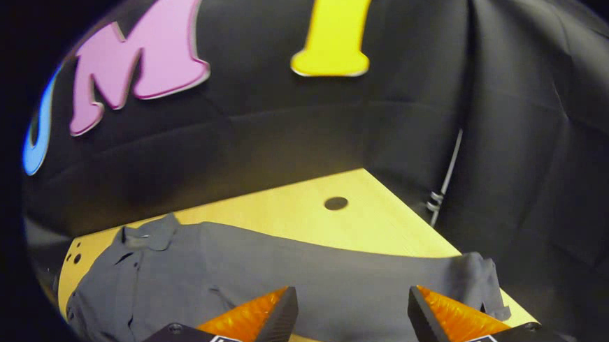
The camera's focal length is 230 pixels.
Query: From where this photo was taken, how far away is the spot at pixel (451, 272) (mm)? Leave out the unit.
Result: 249
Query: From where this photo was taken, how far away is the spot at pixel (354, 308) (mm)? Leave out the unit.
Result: 239
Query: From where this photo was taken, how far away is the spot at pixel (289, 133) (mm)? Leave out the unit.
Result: 489
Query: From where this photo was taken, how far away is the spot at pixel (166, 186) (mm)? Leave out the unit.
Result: 462
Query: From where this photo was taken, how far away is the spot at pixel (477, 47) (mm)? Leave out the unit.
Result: 367
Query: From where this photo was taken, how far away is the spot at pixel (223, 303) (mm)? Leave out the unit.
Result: 264
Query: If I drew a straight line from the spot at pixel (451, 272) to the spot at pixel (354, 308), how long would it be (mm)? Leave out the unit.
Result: 162
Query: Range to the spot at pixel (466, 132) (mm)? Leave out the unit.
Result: 494
